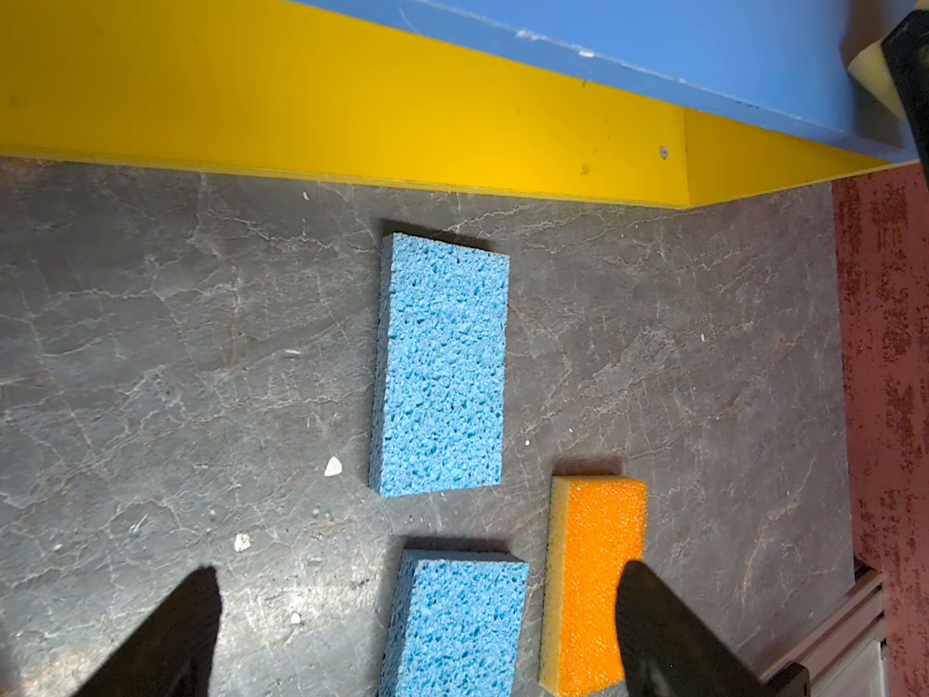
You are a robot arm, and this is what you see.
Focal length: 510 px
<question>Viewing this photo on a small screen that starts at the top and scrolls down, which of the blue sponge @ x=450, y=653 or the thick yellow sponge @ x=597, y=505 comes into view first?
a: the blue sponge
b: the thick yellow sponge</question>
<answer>b</answer>
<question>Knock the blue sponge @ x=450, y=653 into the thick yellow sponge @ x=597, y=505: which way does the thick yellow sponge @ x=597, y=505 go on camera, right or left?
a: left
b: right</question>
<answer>b</answer>
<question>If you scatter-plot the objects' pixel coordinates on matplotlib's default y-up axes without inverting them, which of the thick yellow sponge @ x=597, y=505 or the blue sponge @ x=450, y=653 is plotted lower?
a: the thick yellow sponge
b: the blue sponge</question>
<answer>a</answer>
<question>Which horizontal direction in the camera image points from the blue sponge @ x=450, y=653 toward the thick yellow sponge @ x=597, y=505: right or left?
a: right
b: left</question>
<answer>a</answer>
